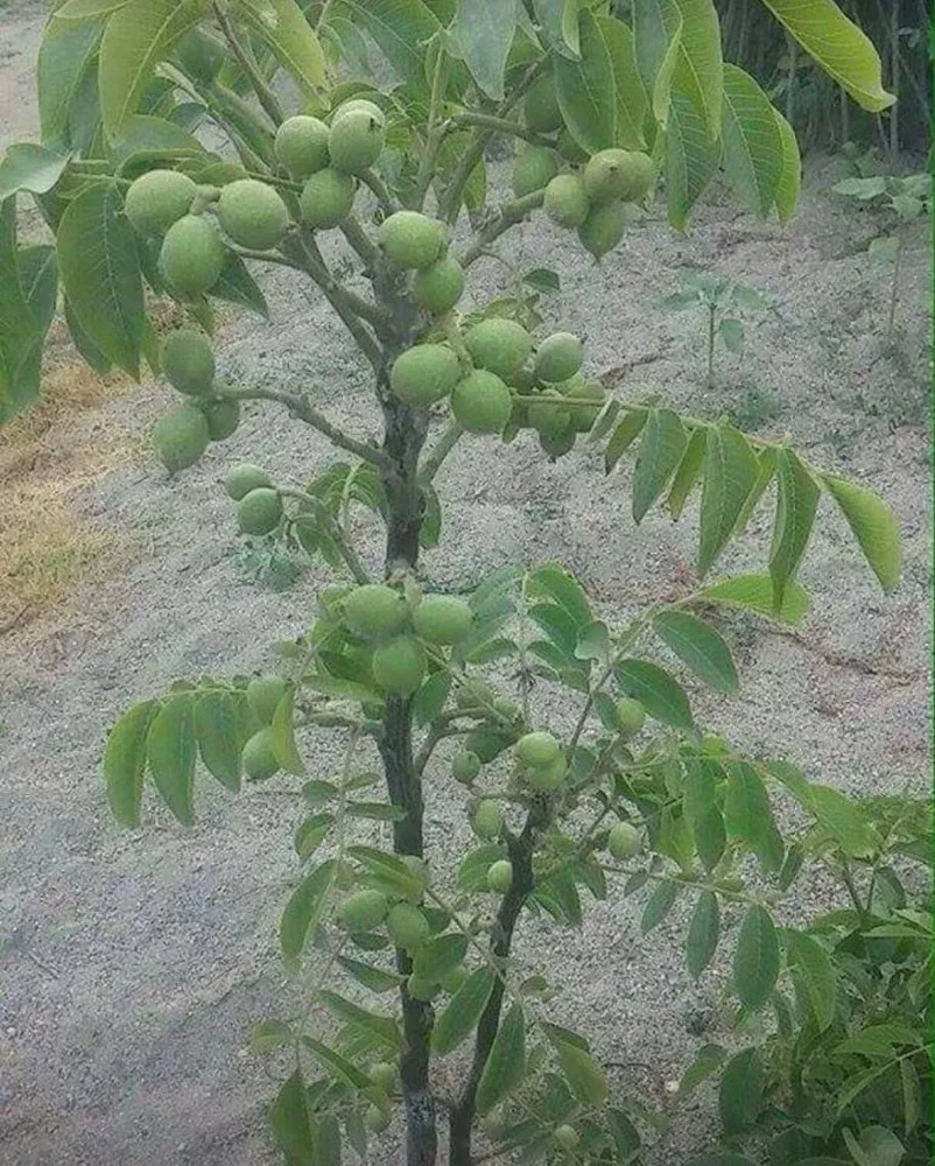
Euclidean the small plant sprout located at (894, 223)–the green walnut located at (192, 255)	2.8 m
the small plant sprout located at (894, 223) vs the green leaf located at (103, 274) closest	The green leaf
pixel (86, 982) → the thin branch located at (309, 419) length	1.0 m
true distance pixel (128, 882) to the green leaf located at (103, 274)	1.2 m
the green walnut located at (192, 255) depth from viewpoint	1.3 m
